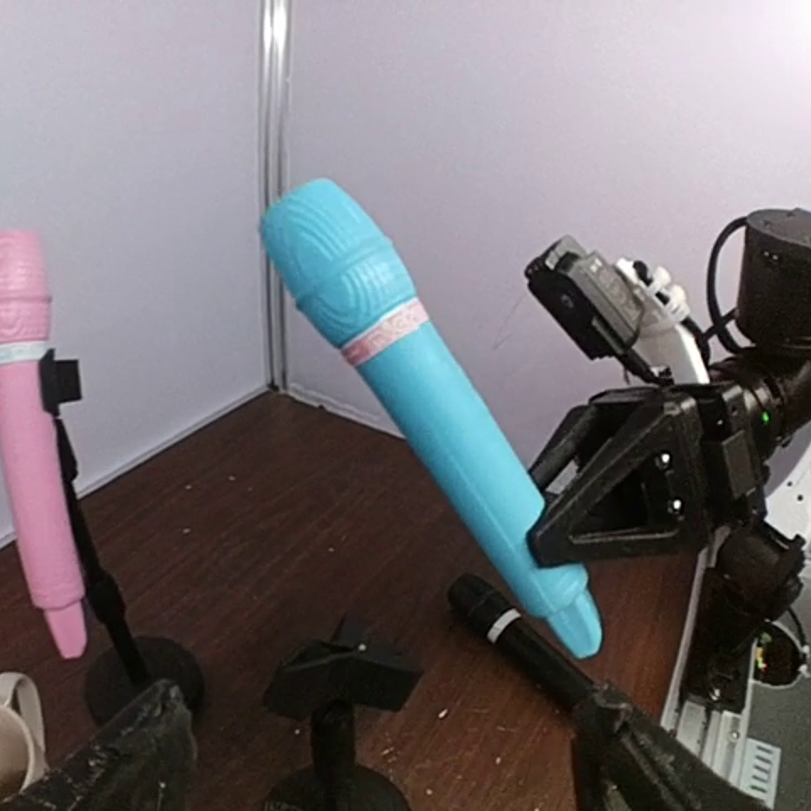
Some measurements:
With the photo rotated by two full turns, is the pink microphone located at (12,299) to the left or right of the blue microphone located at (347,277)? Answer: Left.
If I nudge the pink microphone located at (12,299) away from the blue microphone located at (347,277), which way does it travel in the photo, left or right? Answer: Left.
